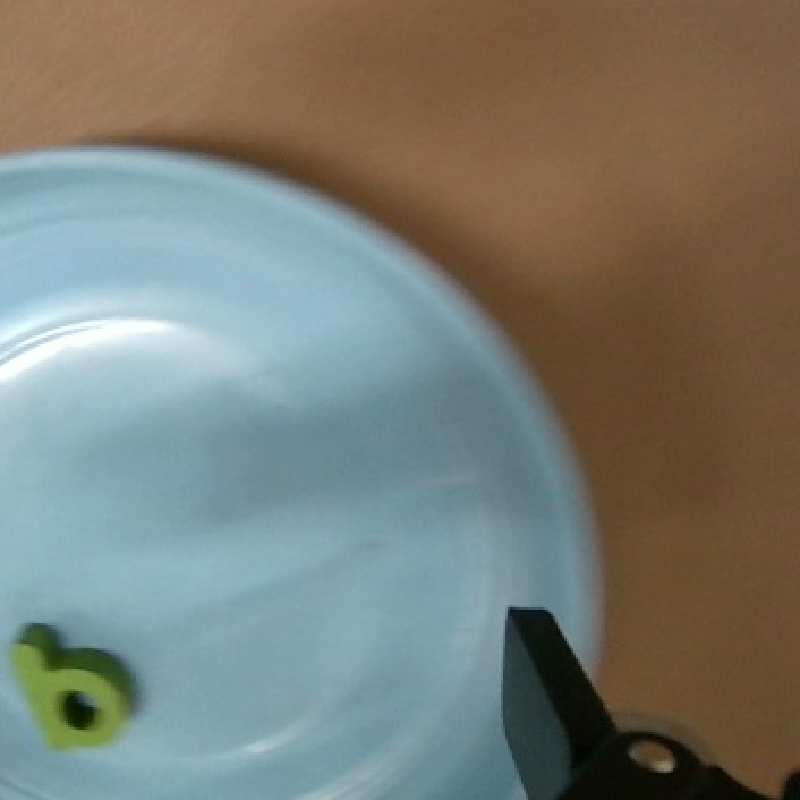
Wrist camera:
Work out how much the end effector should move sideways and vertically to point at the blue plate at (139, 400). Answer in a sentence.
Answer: The horizontal and vertical correction to target the blue plate is 2.6 cm to the left and 4.2 cm up.
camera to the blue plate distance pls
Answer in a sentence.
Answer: The distance between the camera and the blue plate comes out to 20.2 cm.
